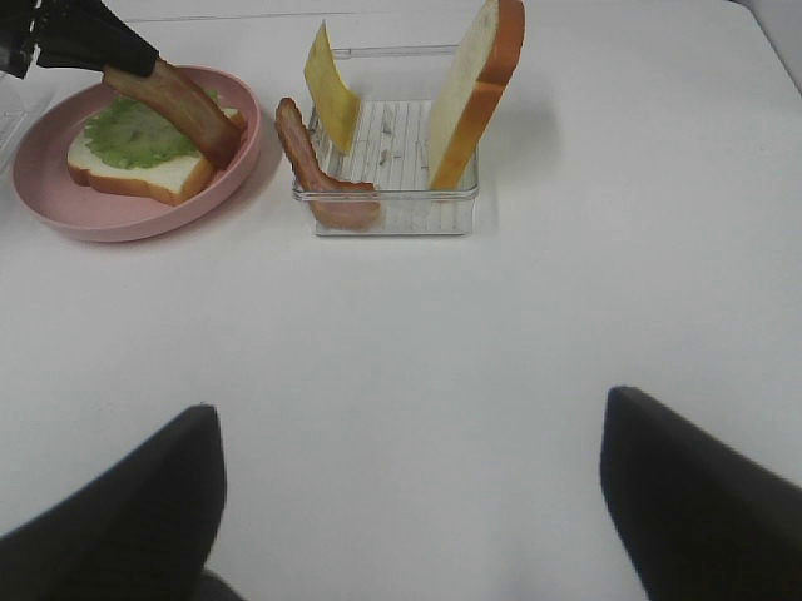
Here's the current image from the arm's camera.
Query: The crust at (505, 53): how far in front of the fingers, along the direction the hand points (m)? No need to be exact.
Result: 0.33
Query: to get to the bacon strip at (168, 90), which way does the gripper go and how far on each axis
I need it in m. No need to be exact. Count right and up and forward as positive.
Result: [-0.17, +0.03, +0.40]
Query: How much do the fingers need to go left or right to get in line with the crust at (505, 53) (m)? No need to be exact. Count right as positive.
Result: +0.07
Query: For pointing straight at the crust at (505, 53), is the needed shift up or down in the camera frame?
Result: up
